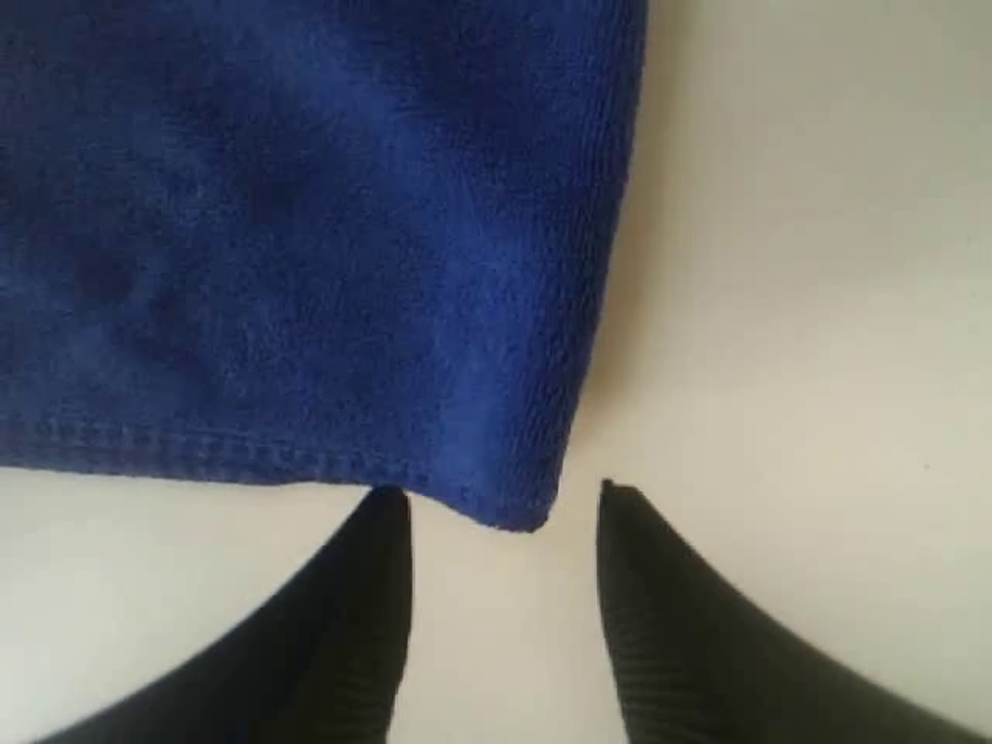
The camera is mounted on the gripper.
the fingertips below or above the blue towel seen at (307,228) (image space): below
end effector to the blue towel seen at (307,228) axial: 3.9 cm
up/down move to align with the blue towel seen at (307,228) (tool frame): up by 4.1 cm
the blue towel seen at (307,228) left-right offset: left by 3.6 cm
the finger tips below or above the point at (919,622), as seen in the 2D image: above
